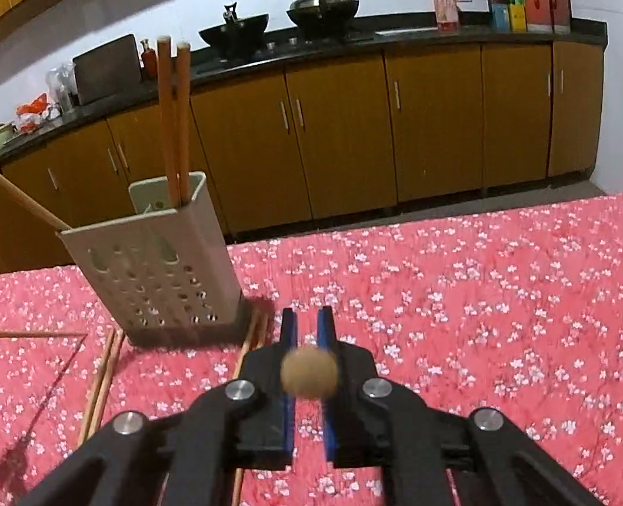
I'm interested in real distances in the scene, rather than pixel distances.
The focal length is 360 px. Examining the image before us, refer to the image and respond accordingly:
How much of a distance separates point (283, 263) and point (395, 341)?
16.4 cm

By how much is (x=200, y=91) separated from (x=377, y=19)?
3.295 feet

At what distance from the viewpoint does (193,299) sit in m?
0.29

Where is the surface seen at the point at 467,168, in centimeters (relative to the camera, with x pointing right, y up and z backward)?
(69.9, 36.8, -147.5)

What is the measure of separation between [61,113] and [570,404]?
237.0cm

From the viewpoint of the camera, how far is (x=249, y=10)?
1502 mm

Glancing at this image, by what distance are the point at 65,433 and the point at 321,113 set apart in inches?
51.17

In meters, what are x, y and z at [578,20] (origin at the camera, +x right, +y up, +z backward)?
(1.388, 1.158, -1.177)

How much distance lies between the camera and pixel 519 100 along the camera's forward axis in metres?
1.28

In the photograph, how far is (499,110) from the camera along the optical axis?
130.6 cm

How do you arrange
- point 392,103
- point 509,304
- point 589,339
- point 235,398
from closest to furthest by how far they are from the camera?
point 235,398 → point 589,339 → point 509,304 → point 392,103

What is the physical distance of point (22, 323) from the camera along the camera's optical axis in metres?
0.38

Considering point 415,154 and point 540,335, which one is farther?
point 415,154

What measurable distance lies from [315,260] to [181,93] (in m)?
0.26

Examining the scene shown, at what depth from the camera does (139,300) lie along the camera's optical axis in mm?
293

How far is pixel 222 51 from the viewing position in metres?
1.36

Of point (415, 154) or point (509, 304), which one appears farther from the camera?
point (415, 154)

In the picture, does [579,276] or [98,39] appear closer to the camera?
[579,276]

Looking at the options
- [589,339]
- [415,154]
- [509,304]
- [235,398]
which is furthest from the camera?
[415,154]

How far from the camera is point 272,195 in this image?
1.51 m

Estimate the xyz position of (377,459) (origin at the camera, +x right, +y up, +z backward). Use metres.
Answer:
(0.015, -0.046, -0.070)

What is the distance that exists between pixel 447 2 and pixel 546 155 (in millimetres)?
906

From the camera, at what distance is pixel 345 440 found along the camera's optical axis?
0.07 meters
